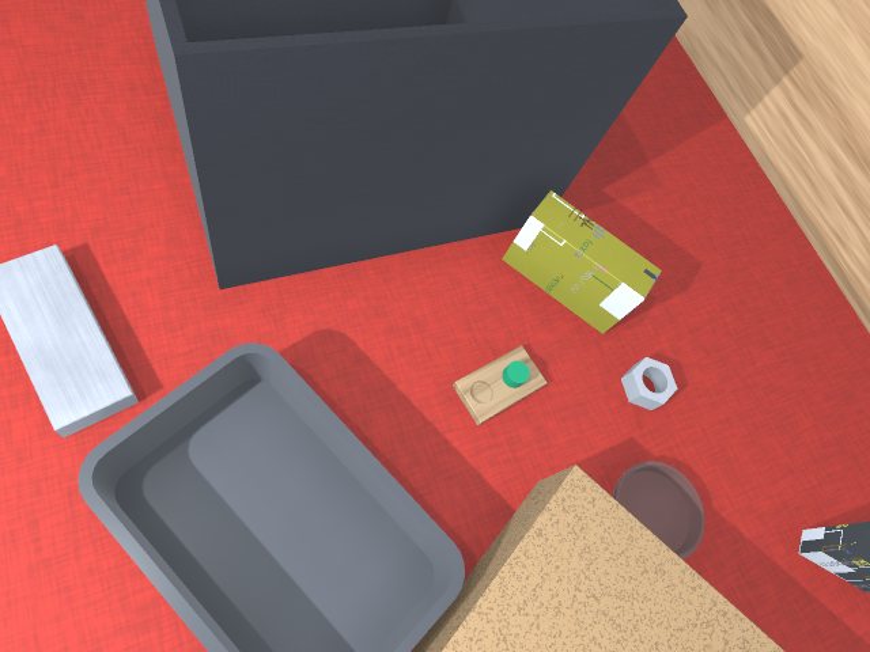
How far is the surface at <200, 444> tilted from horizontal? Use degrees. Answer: 0 deg
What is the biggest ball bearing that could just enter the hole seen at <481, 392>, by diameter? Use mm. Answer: 20 mm
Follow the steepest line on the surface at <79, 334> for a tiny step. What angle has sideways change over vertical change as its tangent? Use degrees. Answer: 90 deg
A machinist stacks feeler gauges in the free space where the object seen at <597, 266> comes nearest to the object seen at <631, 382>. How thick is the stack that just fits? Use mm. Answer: 40 mm
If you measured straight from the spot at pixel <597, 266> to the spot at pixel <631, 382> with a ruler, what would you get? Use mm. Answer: 111 mm
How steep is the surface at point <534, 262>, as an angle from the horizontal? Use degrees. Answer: 90 deg
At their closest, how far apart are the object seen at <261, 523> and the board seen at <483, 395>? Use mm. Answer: 95 mm
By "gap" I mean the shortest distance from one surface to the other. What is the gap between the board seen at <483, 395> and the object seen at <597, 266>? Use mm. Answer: 67 mm
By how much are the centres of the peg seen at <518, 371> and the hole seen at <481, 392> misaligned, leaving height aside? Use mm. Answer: 33 mm
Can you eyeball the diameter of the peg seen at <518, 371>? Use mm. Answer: 20 mm
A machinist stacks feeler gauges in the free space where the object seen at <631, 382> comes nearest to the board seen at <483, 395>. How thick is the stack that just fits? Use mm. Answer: 77 mm
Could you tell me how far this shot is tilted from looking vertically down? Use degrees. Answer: 27 deg
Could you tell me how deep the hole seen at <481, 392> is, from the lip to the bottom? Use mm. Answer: 3 mm
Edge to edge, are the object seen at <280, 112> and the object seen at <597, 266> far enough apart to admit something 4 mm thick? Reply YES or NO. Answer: YES
